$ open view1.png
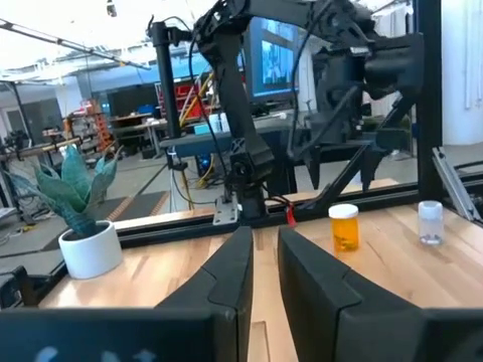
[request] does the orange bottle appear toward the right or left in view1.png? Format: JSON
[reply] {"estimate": "right"}
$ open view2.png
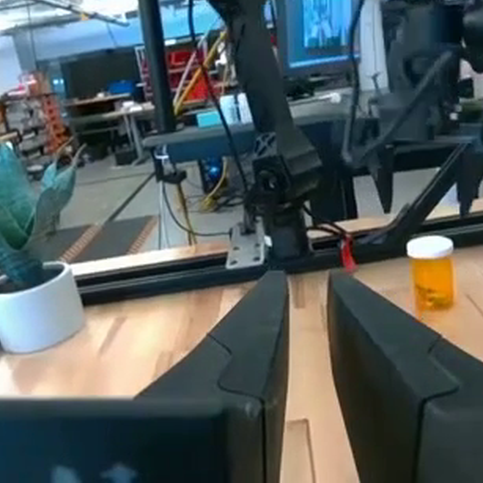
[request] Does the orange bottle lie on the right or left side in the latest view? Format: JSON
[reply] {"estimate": "right"}
